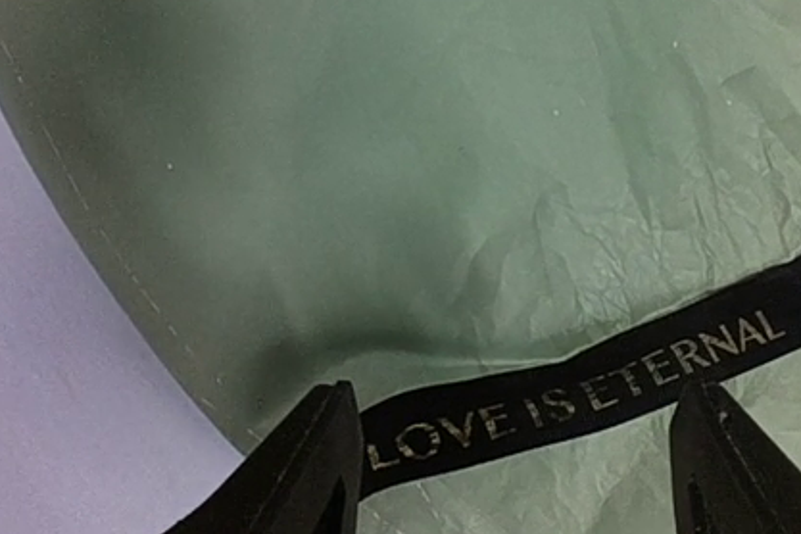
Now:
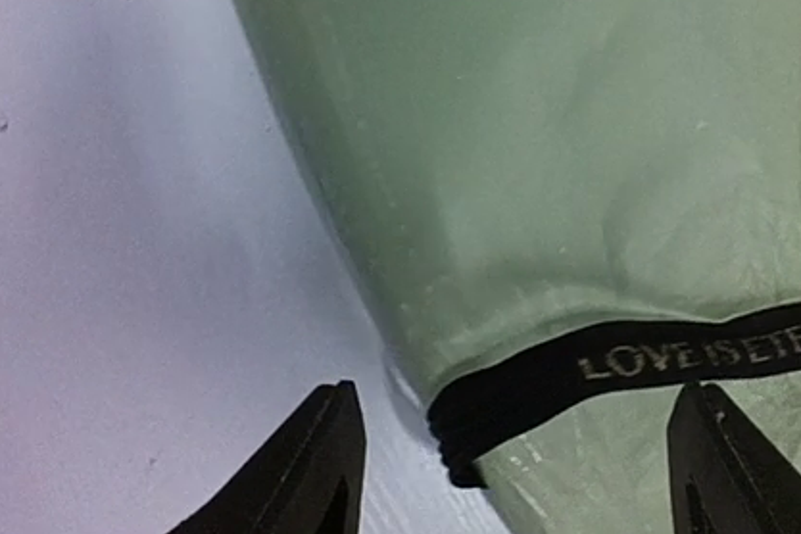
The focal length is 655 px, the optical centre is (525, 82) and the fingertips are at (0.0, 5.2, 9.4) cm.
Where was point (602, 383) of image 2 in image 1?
[396, 471]
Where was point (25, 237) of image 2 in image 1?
out of view
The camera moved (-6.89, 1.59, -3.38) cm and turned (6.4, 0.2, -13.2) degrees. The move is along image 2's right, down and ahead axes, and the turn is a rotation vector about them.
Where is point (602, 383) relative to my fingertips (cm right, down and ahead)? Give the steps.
In image 1: (396, 471)
Lens distortion: too large to triangulate
Depth by eye: about 15.2 cm
Right of the camera: about 1.9 cm
Down from the camera: about 7.6 cm
From the fingertips = (right, down, depth) - fingertips = (1.9, 7.6, 15.2) - (0.0, 5.2, 9.4) = (1.9, 2.4, 5.8) cm
Between the fingers? no
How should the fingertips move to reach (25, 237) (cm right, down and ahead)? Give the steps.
In image 1: out of view, so can't triangulate
Depth by eye: about 16.2 cm
Right of the camera: about -15.9 cm
Down from the camera: about 4.9 cm
From the fingertips = (right, down, depth) - fingertips = (-15.9, 4.9, 16.2) - (0.0, 5.2, 9.4) = (-15.9, -0.3, 6.8) cm
Between the fingers? no
